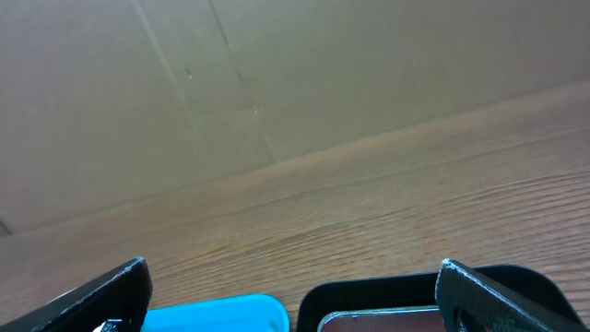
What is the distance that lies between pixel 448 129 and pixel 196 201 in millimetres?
507

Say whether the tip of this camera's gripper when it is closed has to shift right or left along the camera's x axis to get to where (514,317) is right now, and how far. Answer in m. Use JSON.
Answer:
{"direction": "right", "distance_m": 0.048}

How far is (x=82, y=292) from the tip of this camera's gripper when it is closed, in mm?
55

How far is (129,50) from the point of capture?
595 mm

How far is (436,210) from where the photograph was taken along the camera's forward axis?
1.194 feet

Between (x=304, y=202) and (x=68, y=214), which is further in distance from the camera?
(x=68, y=214)

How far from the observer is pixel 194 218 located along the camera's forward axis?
560mm

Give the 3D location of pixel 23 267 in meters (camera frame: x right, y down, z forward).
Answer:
(-0.569, 0.219, 0.627)

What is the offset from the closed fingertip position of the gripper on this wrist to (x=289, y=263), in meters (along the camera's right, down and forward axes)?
(-0.003, 0.088, 0.276)

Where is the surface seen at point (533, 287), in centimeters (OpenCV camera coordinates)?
(18.7, 9.5, 23.0)

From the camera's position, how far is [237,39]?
1.851ft

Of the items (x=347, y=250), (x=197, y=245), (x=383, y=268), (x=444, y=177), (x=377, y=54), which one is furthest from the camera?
(x=377, y=54)

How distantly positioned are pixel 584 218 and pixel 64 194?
1010 millimetres

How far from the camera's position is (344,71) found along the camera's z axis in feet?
1.86

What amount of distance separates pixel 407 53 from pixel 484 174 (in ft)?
0.88

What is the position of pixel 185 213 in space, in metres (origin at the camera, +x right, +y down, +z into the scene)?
(-0.213, 0.098, 0.594)

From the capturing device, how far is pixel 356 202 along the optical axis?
0.43 meters

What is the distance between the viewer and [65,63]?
2.041ft

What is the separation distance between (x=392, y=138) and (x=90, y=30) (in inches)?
24.81

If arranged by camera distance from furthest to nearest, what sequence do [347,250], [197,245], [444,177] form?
[197,245] → [444,177] → [347,250]

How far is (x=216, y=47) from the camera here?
57.5cm

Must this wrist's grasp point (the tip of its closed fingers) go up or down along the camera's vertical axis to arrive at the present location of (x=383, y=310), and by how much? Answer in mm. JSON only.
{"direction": "down", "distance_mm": 96}

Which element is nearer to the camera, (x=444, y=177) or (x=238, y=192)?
(x=444, y=177)

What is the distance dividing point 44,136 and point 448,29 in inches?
35.57

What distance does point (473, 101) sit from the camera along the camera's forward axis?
56.6 cm

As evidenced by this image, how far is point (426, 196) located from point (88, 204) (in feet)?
2.69

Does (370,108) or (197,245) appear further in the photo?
(370,108)
